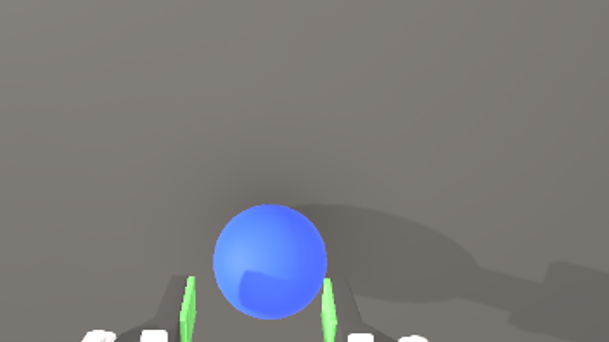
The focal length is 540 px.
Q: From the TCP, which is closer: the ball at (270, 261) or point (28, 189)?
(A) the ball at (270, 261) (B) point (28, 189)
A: A
